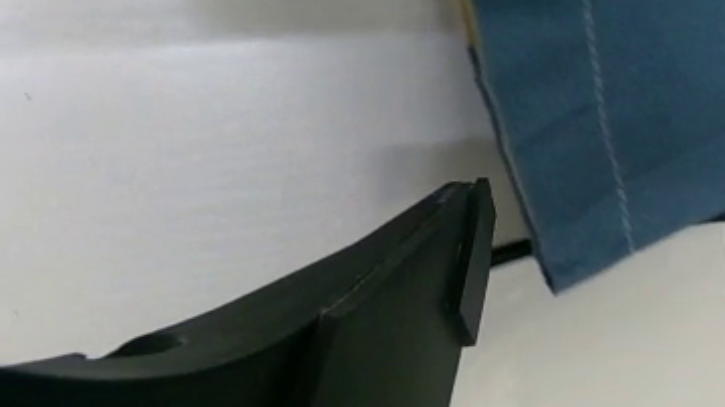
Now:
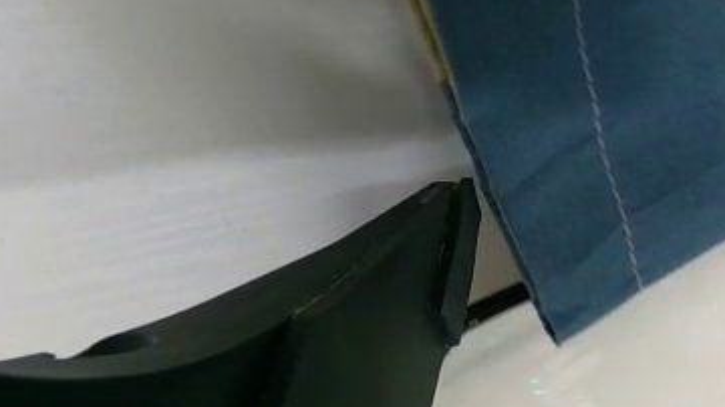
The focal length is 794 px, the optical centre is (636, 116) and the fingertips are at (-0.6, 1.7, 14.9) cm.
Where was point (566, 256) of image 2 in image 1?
[567, 211]
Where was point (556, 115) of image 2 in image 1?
[564, 82]
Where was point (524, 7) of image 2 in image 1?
out of view
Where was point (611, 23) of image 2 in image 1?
[614, 4]
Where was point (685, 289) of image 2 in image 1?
[675, 265]
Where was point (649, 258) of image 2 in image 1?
[641, 225]
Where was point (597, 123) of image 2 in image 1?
[598, 94]
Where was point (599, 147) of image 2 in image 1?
[600, 117]
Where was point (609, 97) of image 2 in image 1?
[610, 72]
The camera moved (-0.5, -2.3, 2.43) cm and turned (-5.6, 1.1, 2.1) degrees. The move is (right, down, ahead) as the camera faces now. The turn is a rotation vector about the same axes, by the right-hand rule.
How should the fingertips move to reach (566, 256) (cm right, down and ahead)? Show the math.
Match in image 1: (567, 211)
Lens distortion: small
Corrected for the turn = (567, 211) rotated by (5.6, -1.1, -2.1) degrees = (554, 136)
Disparity in y = 136 − 256 = -120 px
Pixels from centre = 136 − 116 = 20 px
Depth = (focal length × move down − pixels from centre × move ahead) / disparity = (794 × (-2.3) − 20 × 2.43) / (-120) = (-1826.2 − 48.6) / (-120) = -1874.8 / (-120) = 15.6 cm
Right of the camera = (x − centre x) × depth / focal length = (566 − 636) × 15.6 / 794 = -1.4 cm
Down from the camera = (y − centre y) × depth / focal length = (256 − 116) × 15.6 / 794 = 2.8 cm
Offset = (right, down, depth) − fingertips = (-1.4, 2.8, 15.6) − (-0.6, 1.7, 14.9) = (-0.8, 1.1, 0.7) cm
Between the fingers? maybe
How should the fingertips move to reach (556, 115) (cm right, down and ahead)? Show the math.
Match in image 1: (564, 82)
Lens distortion: small
Corrected for the turn = (564, 82) rotated by (5.6, -1.1, -2.1) degrees = (545, 7)
Disparity in y = 7 − 115 = -108 px
Pixels from centre = 7 − 116 = -109 px
Depth = (focal length × move down − pixels from centre × move ahead) / disparity = (794 × (-2.3) − (-109) × 2.43) / (-108) = (-1826.2 − (-264.87)) / (-108) = -1561.33 / (-108) = 14.5 cm
Right of the camera = (x − centre x) × depth / focal length = (556 − 636) × 14.5 / 794 = -1.5 cm
Down from the camera = (y − centre y) × depth / focal length = (115 − 116) × 14.5 / 794 = 0.0 cm
Offset = (right, down, depth) − fingertips = (-1.5, 0.0, 14.5) − (-0.6, 1.7, 14.9) = (-0.9, -1.7, -0.4) cm
Between the fingers? maybe
